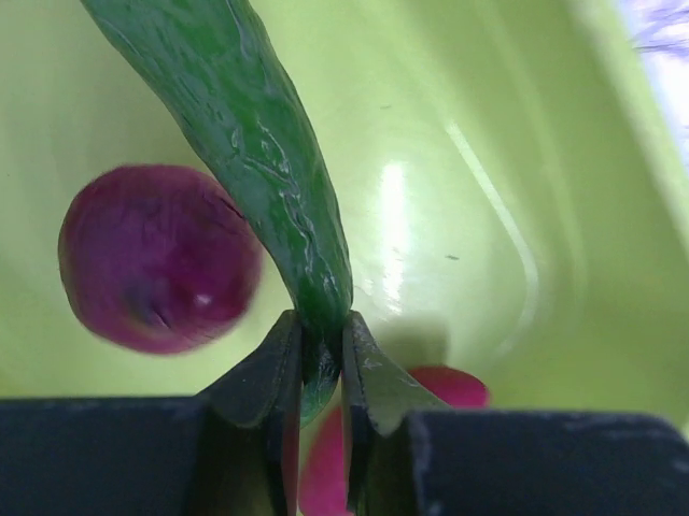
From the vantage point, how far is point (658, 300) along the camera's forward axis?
16.9 centimetres

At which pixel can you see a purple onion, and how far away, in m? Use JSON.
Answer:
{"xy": [154, 258], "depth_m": 0.141}

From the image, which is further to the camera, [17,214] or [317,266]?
[17,214]

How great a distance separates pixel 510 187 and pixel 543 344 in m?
0.078

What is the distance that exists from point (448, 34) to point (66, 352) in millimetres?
217

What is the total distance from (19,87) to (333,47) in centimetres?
12.6

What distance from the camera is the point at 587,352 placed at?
205mm

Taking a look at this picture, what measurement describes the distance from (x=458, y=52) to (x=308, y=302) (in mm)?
118

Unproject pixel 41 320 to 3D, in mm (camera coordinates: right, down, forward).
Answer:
(-140, 29, 207)

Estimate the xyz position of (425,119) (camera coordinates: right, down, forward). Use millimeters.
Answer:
(34, -59, 198)

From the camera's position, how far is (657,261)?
0.159 metres

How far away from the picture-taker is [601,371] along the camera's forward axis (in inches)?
7.72

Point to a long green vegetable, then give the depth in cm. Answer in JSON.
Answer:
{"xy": [247, 140], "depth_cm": 10.0}

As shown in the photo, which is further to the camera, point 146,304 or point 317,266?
point 146,304

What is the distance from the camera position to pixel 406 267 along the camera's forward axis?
21.7cm

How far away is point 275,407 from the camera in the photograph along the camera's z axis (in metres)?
0.074

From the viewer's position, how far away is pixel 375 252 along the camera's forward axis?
213 mm

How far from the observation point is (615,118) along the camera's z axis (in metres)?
0.134

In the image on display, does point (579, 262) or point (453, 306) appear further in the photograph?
point (453, 306)
